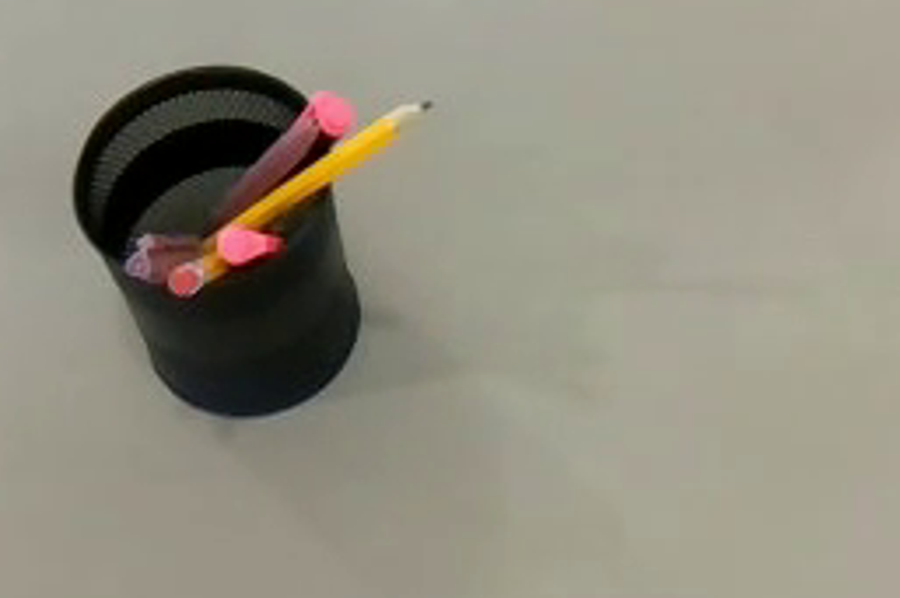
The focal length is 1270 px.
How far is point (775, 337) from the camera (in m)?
0.447
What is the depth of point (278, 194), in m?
0.360
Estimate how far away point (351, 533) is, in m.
0.442
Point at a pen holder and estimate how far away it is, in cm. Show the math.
Location: (260, 340)
Edge pixels: (168, 79), (264, 415)
Size in pixels = sqrt((264 - 168)^2 + (415 - 79)^2) = 349 px
Actual size: about 12.5 cm
Distance = focal length * actual size / size in pixels = 1270 * 12.5 / 349 = 45.5 cm
